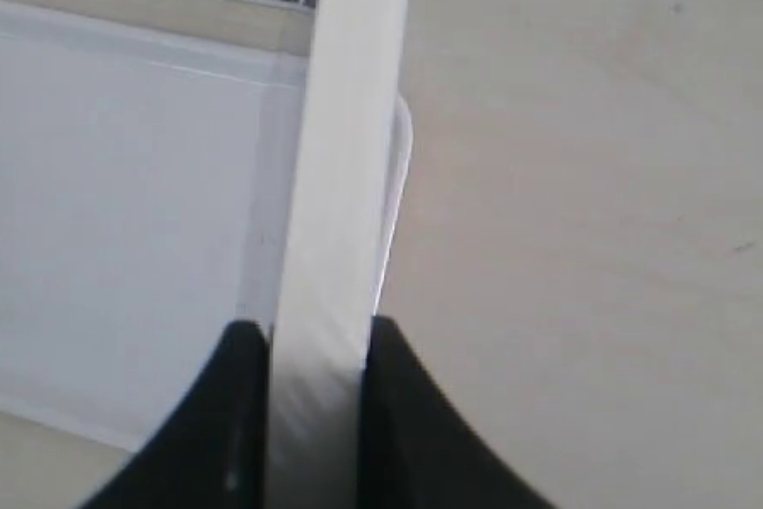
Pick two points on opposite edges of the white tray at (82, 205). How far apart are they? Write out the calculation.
Actual size ≈ 19.5 cm
Opposite edges: (31, 419), (134, 28)
Apparent size = √((134 − 31)² + (419 − 28)²) = 404 px
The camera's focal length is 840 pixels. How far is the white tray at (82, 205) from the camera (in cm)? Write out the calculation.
Distance = focal length × actual size ÷ apparent size = 840 × 19.5 ÷ 404 = 40.5 cm
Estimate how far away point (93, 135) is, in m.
0.42
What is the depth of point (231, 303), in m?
0.39
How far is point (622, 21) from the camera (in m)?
0.38
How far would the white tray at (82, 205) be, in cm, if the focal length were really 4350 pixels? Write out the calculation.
Distance = focal length × actual size ÷ apparent size = 4350 × 19.5 ÷ 404 = 210.0 cm
